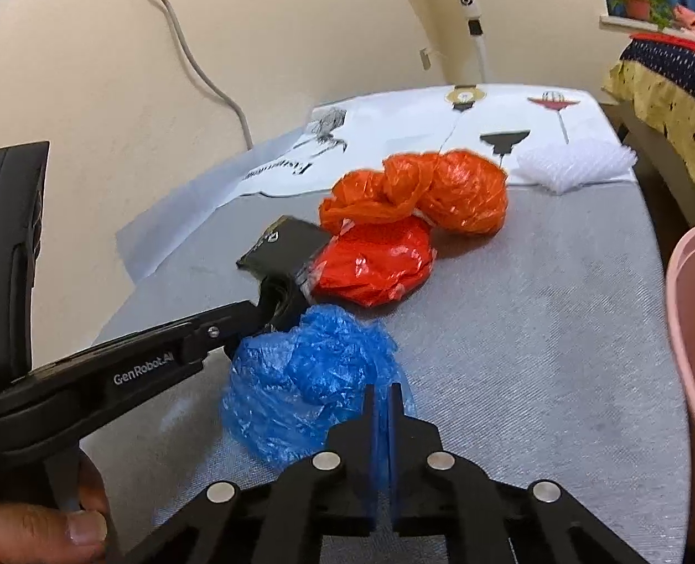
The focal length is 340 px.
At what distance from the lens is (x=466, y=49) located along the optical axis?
1166 mm

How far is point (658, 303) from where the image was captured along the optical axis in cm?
11.9

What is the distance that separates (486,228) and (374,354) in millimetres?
108

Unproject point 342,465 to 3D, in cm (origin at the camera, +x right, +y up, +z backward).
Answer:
(-0.2, -4.1, -6.9)

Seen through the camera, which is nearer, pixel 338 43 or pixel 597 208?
pixel 597 208

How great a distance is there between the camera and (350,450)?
7.8 centimetres

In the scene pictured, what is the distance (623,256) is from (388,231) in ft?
0.466

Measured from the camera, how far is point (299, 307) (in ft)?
0.629

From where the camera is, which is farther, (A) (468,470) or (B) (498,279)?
(B) (498,279)

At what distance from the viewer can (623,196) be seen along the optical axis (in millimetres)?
182

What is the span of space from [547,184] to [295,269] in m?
0.198

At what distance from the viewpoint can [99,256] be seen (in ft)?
0.996

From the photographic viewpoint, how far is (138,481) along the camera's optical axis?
0.491 feet

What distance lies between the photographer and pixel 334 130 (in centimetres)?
51.9

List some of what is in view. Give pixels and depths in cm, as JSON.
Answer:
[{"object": "printed white cloth", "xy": [415, 116], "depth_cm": 44.2}, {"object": "black wrapper", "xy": [286, 247], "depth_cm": 26.6}]

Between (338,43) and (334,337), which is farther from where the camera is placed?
(338,43)

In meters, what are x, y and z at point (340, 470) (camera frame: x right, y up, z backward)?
(-0.002, -0.042, -0.068)

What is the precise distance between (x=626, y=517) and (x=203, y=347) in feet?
0.543
